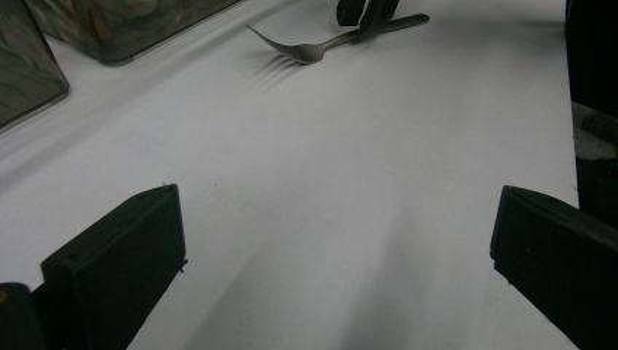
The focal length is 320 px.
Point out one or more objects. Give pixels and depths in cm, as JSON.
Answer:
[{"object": "fork", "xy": [306, 50], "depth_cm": 22.9}]

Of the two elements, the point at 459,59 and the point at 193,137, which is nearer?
the point at 193,137

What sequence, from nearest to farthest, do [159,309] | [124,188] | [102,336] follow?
1. [102,336]
2. [159,309]
3. [124,188]

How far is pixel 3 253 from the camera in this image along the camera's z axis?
117 mm

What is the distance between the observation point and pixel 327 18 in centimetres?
27.0

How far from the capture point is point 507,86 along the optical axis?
0.240 metres

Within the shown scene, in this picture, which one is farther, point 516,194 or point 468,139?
point 468,139

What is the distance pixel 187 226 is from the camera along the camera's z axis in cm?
13.3

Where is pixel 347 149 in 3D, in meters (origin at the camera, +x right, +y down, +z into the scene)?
(0.021, -0.014, 0.174)

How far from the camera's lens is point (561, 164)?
19.0 cm

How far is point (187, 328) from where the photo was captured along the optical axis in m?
0.109

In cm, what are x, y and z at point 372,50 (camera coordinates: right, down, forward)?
(4.9, -9.7, 24.7)

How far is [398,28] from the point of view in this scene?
27.6cm

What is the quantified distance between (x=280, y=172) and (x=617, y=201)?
0.304m

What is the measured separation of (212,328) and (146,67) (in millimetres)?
163

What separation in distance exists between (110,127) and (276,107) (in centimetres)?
8.8

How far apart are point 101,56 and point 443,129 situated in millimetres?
213

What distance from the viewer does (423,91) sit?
8.67 inches
